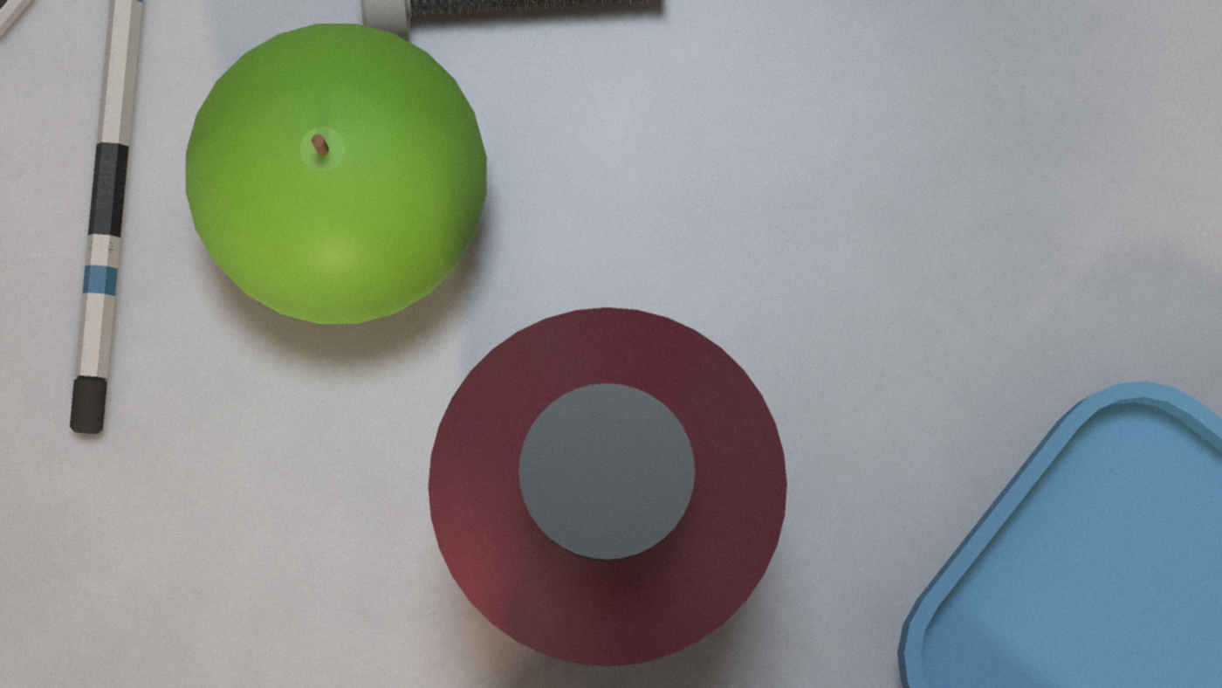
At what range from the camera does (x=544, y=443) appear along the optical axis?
19.06 inches

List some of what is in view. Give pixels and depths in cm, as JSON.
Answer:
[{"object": "bottle", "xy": [607, 486], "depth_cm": 48.3}]

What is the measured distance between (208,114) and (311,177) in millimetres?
30

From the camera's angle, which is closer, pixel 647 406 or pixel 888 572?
pixel 647 406

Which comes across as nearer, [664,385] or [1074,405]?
[664,385]

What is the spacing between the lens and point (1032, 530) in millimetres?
617

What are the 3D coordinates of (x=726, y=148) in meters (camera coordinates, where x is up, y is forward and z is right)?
(0.043, 0.629, 0.026)

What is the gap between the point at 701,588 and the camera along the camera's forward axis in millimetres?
513

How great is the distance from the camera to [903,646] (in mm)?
605

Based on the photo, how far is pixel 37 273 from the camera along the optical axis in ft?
2.055

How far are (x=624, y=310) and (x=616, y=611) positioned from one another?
5.7 cm

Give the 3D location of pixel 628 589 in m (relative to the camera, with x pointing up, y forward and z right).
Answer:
(-0.044, 0.505, 0.003)

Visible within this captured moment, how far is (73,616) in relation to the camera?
2.028 feet

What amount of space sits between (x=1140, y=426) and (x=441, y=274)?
0.157 metres

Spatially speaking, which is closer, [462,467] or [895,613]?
[462,467]

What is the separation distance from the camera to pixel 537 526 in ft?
1.640

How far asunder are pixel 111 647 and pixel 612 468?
0.178 metres

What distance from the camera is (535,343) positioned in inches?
20.57
